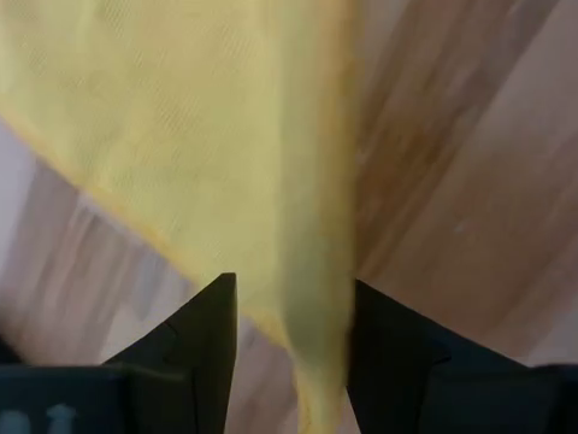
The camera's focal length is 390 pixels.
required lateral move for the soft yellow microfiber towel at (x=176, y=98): Left
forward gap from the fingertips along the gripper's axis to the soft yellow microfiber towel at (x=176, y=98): 6.0 centimetres
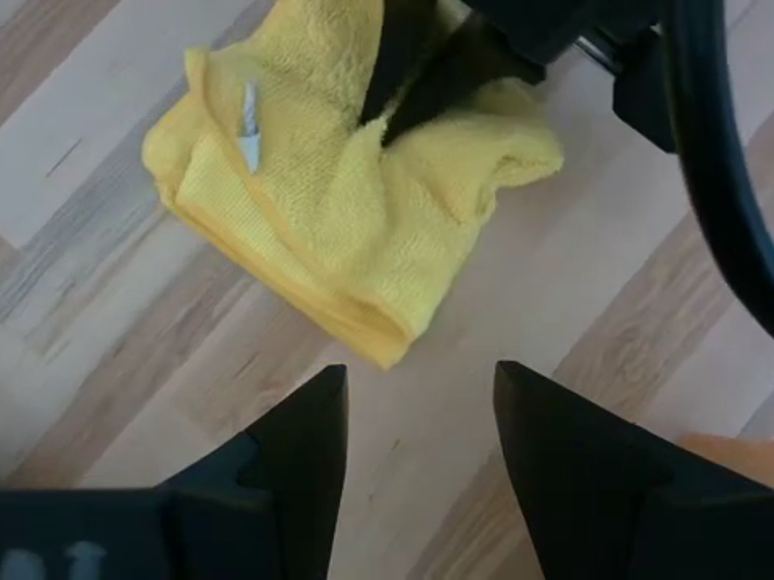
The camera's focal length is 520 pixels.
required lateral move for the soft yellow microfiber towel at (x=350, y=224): Left
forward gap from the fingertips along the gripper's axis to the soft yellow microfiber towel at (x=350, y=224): 13.1 centimetres
